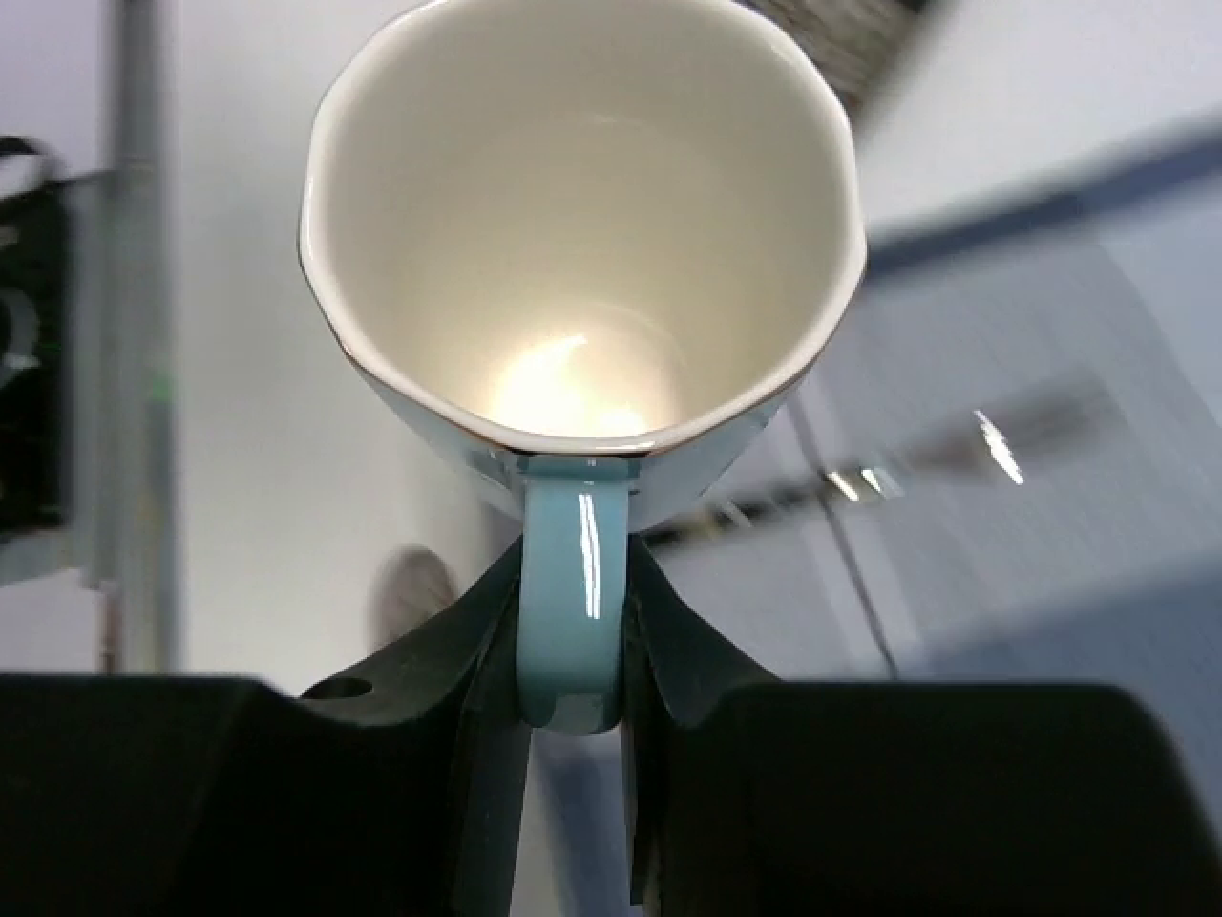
> What depth does the camera see the cup at 583,239 at? (in inches)
6.2
> Edge to edge, how wide is the handle at 575,543? (in inches)
0.6
> how long the handle at 575,543 in real life
(in inches)
1.5
